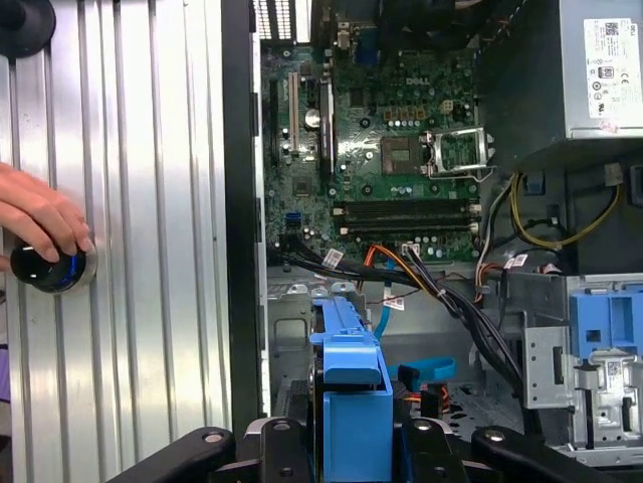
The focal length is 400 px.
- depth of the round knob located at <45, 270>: 0.391 m.
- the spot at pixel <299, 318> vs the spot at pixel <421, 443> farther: The spot at pixel <299, 318>.
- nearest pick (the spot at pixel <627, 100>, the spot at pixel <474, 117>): The spot at pixel <627, 100>.
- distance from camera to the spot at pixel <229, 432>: 0.107 m.
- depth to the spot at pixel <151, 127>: 0.453 m.
